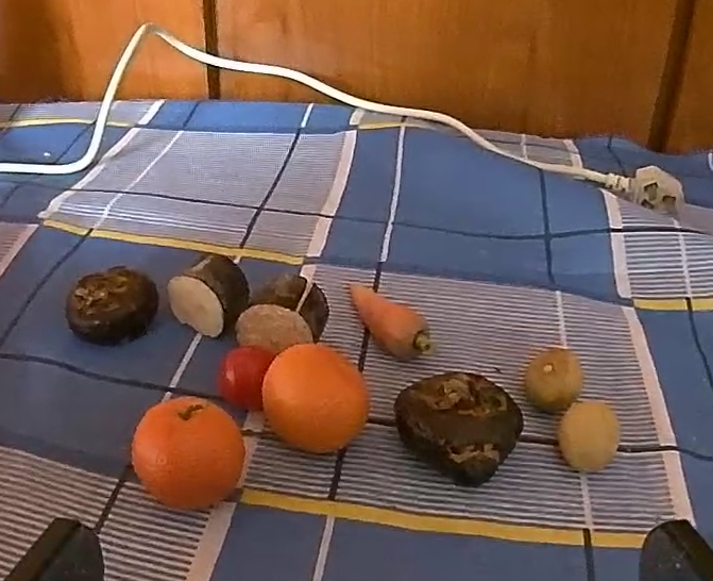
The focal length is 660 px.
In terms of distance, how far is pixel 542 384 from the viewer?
0.843ft

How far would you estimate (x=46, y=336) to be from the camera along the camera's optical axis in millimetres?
285

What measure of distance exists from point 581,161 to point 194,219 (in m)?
0.285

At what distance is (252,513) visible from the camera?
217 millimetres

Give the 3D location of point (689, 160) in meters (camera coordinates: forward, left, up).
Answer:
(0.495, -0.280, 0.114)

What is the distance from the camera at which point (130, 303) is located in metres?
0.280

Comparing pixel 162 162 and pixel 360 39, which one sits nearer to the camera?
pixel 162 162

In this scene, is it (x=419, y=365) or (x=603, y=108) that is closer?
(x=419, y=365)

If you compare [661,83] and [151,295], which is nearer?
[151,295]

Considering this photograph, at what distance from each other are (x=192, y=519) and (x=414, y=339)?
4.80 inches

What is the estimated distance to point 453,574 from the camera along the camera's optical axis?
0.199 meters

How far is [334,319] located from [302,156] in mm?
174

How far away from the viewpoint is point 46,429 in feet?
0.787

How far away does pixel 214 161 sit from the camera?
43.8 centimetres

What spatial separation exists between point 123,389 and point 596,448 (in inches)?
7.62

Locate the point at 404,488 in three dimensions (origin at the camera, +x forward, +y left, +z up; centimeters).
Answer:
(22.9, -1.7, -7.2)

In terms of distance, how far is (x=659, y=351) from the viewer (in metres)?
0.297

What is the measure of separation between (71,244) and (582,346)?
0.922 feet

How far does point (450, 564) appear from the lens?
0.664 feet

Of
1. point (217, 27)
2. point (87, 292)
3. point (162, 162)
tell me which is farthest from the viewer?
point (217, 27)

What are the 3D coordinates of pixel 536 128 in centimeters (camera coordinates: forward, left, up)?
(52.2, -14.9, 13.7)

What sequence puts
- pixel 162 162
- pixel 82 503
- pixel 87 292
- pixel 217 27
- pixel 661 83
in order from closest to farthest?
pixel 82 503, pixel 87 292, pixel 162 162, pixel 661 83, pixel 217 27

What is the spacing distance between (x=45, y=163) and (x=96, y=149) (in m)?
0.051
